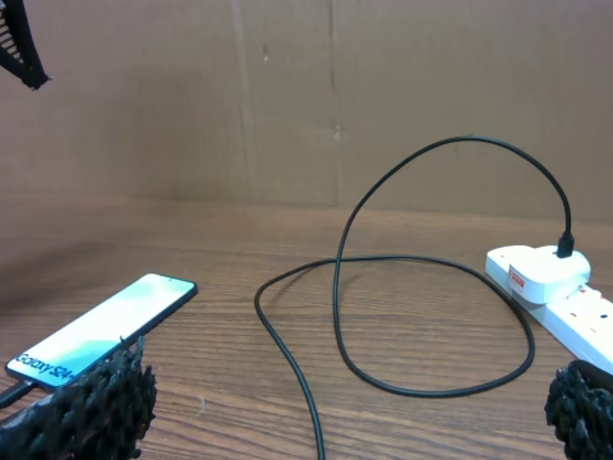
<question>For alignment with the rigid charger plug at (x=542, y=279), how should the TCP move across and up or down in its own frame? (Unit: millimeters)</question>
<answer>It's 158 millimeters to the right and 121 millimeters down in the gripper's frame.</answer>
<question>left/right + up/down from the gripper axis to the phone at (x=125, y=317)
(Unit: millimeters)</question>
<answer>To center the phone at (x=125, y=317) on the tool axis, the gripper moves 231 millimeters to the left and 174 millimeters down.</answer>
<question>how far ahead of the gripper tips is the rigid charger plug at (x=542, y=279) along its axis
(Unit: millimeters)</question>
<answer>243 millimeters from the fingertips.</answer>
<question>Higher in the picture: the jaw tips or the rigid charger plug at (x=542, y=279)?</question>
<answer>The rigid charger plug at (x=542, y=279) is higher in the picture.</answer>
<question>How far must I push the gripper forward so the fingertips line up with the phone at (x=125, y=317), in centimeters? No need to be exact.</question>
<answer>It's 26 centimeters.</answer>
